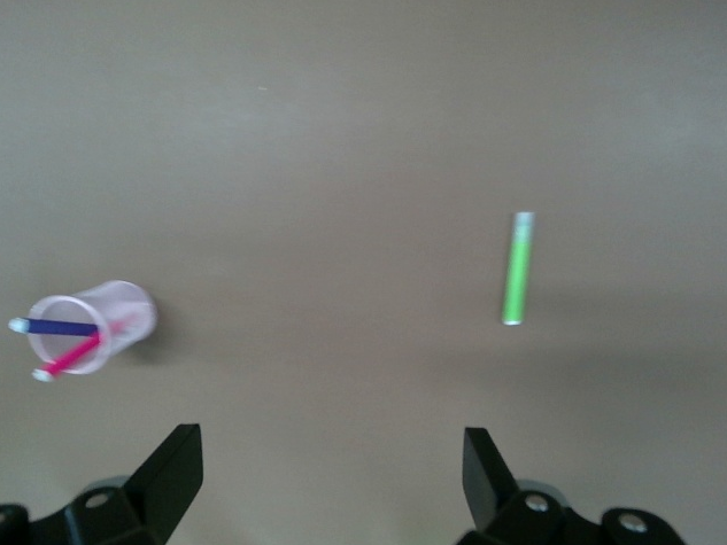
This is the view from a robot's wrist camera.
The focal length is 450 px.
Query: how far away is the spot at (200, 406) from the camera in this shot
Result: The depth is 59.9 cm.
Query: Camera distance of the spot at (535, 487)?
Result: Maybe 56.8 cm.
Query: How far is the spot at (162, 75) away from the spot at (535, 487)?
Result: I get 68.6 cm.
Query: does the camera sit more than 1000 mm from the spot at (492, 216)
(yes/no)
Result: no
